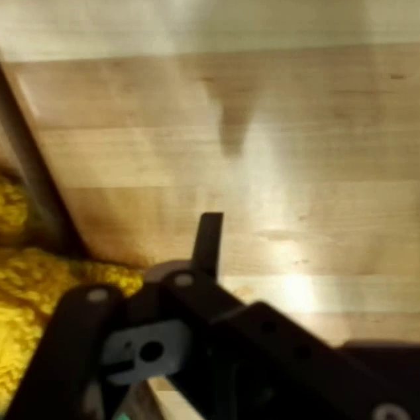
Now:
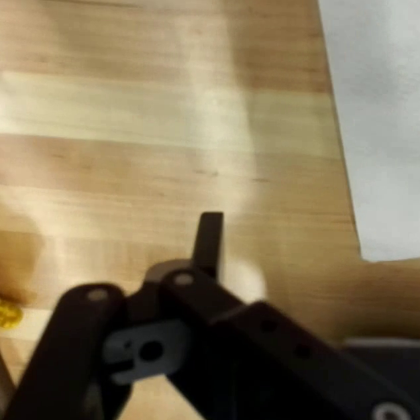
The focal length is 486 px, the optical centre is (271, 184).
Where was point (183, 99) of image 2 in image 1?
out of view
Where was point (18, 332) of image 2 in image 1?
hidden
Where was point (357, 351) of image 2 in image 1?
on the gripper
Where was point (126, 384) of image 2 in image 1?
on the gripper
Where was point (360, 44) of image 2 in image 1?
out of view
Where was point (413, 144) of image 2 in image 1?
out of view
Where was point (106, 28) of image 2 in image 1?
out of view
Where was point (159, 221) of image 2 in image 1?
[331, 151]
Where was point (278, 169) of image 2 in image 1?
out of view
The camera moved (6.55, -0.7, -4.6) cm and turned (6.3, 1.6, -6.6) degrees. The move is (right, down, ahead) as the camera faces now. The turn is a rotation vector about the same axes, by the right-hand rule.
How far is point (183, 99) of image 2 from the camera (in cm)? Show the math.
Same point in image 1: out of view, so can't triangulate
Estimated depth ≈ 18.1 cm
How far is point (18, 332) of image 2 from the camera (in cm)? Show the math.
Same point in image 1: hidden, so can't triangulate
Estimated depth ≈ 26.8 cm
